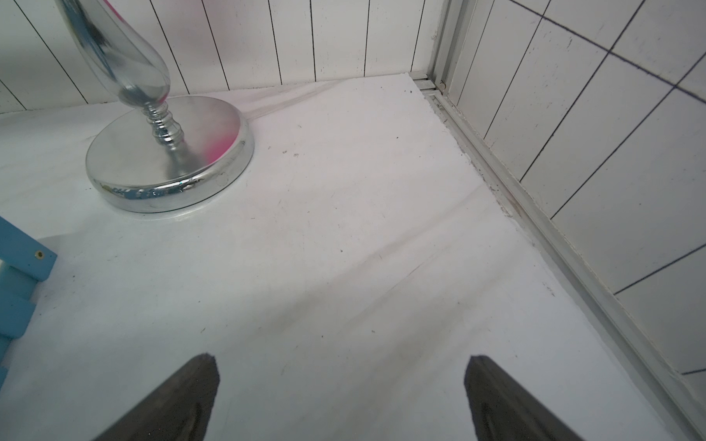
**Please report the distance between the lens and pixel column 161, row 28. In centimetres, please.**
~32.1 centimetres

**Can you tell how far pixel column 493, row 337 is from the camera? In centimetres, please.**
~17.0 centimetres

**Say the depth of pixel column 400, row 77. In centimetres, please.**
~38.1 centimetres

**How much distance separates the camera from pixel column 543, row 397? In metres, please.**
~0.151 metres

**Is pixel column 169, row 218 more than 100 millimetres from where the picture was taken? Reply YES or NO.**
YES

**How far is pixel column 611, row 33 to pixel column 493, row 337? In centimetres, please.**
~24.2 centimetres

